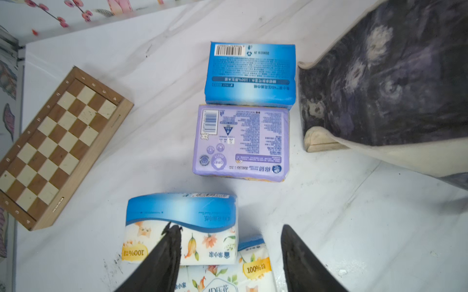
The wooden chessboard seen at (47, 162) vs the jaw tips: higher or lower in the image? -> higher
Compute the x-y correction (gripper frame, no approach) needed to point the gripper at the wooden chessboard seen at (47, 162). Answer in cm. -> 30.2 centimeters to the left and 6.2 centimeters down
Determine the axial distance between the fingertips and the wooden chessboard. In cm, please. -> 16.4 centimeters
